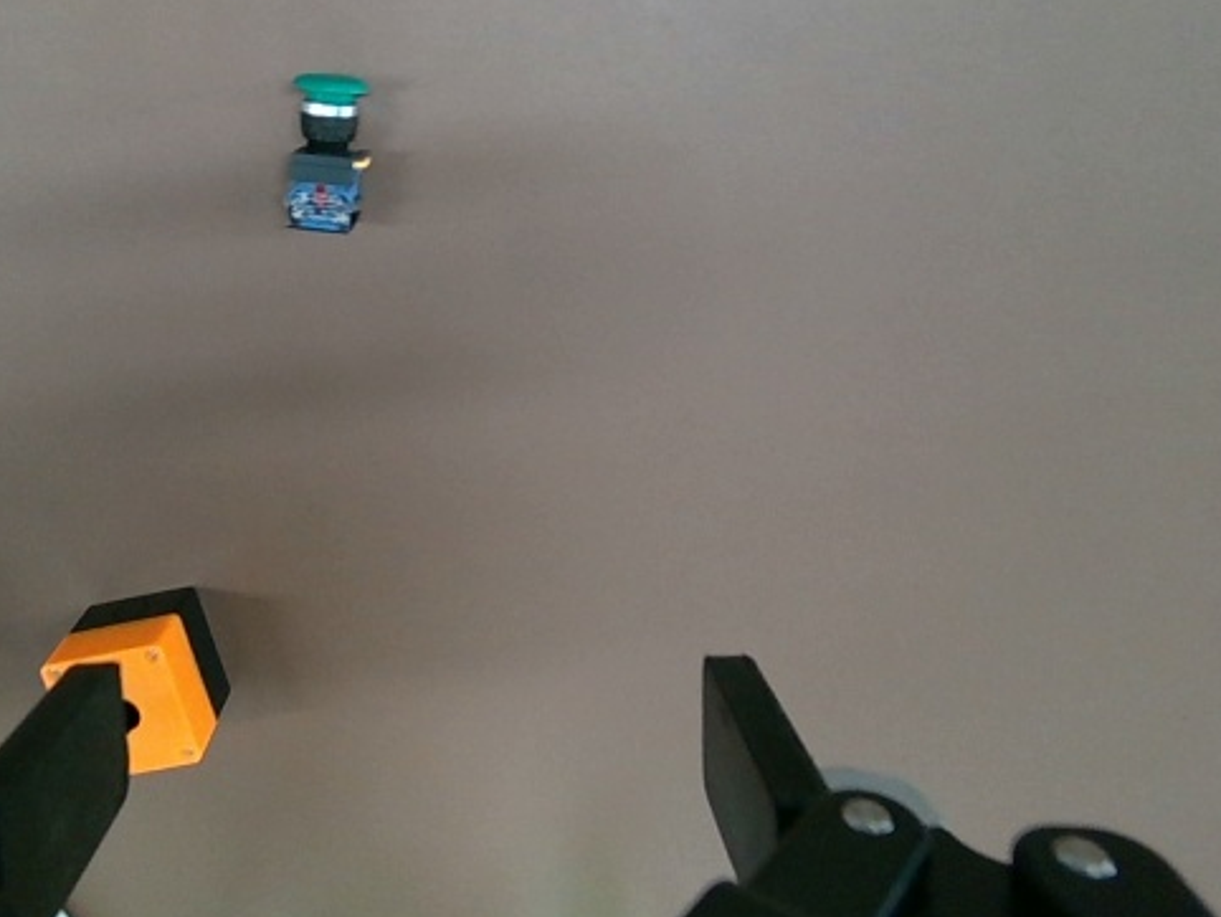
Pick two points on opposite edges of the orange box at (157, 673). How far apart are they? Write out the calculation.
Actual size ≈ 10.6 cm
Edge pixels: (91, 607), (214, 731)
Apparent size = sqrt((214 - 91)^2 + (731 - 607)^2) = 175 px
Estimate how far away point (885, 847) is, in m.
0.098
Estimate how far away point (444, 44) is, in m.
0.508
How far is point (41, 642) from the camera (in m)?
0.606
